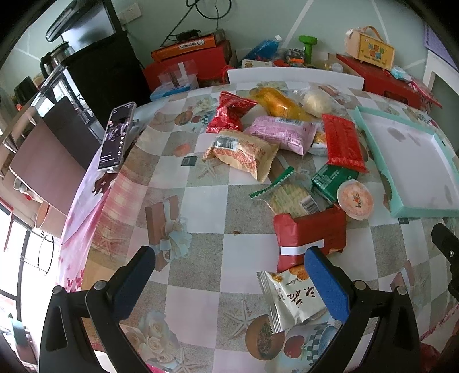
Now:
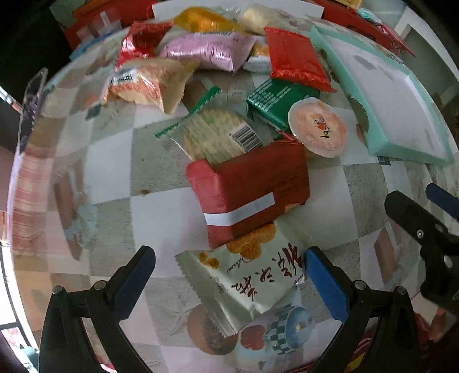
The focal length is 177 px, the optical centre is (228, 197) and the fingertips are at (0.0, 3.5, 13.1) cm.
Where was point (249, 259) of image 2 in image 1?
[301, 279]
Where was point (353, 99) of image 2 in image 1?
[382, 174]
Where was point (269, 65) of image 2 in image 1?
[325, 151]
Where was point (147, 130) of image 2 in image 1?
[239, 189]
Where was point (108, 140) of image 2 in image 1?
[205, 188]
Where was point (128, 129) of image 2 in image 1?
[224, 184]
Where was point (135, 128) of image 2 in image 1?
[230, 186]
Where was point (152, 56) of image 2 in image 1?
[241, 128]
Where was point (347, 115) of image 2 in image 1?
[377, 188]
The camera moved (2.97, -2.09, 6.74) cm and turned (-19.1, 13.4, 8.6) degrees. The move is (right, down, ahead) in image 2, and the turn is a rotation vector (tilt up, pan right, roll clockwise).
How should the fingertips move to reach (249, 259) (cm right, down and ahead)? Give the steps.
Same point in image 1: (301, 279)
Lens distortion: too large to triangulate
Depth: about 10.0 cm
Right of the camera: about 1.2 cm
Down from the camera: about 3.7 cm
From the fingertips = (right, down, depth) - fingertips = (1.2, 3.7, 10.0) - (0.0, 3.5, 13.1) = (1.2, 0.2, -3.1) cm
Would closing now pinch that exact spot? maybe
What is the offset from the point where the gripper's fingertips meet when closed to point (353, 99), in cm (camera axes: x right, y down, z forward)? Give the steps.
Same point in image 1: (382, 174)
Lens distortion: too large to triangulate
Depth: about 13.8 cm
Right of the camera: about 13.9 cm
Down from the camera: about -10.9 cm
From the fingertips = (right, down, depth) - fingertips = (13.9, -10.9, 13.8) - (0.0, 3.5, 13.1) = (13.9, -14.4, 0.7) cm
Would closing now pinch that exact spot? no
